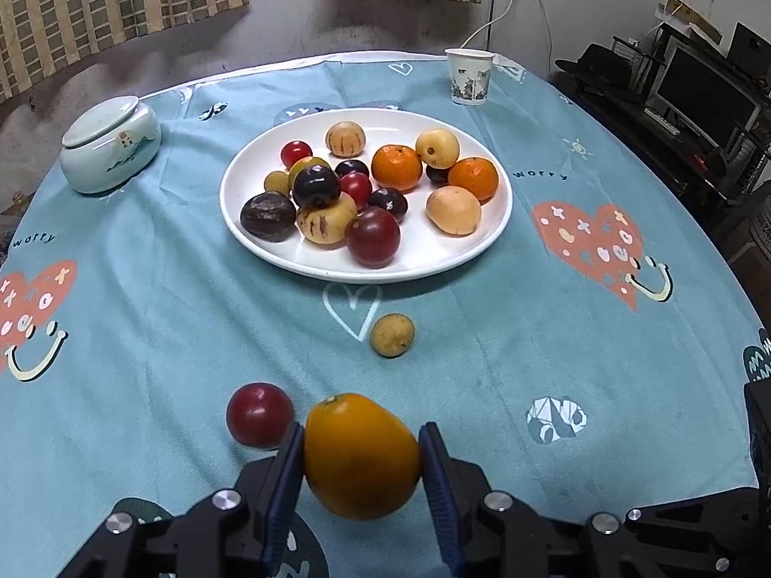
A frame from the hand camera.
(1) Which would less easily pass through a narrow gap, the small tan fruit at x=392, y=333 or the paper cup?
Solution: the paper cup
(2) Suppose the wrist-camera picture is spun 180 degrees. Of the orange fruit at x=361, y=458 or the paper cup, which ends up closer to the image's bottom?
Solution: the paper cup
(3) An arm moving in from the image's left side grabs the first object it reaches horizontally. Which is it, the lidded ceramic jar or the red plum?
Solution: the lidded ceramic jar
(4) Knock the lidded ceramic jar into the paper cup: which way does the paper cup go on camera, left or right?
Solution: right
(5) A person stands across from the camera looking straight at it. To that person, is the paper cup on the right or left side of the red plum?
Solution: left
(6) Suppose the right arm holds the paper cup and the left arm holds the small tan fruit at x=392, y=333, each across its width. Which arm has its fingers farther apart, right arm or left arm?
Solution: right arm
